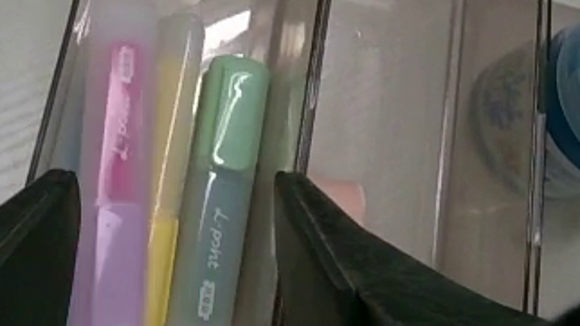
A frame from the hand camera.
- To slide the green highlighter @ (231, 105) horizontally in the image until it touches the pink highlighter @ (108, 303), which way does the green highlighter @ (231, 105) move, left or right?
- Left
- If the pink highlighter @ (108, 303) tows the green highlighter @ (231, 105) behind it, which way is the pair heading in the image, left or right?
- Left
